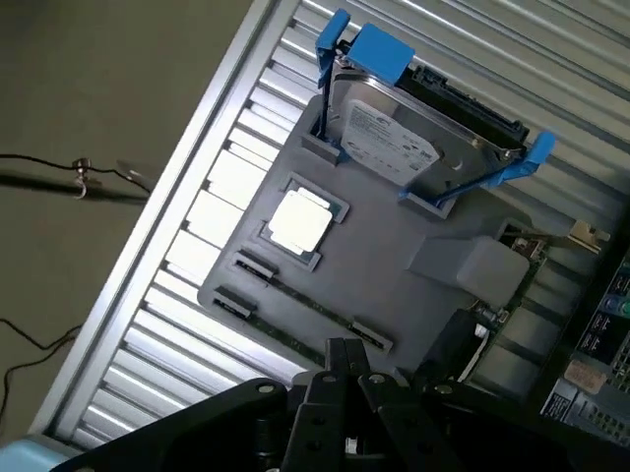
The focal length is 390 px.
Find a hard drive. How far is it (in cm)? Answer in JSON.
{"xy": [420, 133], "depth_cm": 20.2}
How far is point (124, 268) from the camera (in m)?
0.34
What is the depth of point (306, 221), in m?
0.31
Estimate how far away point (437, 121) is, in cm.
18.3
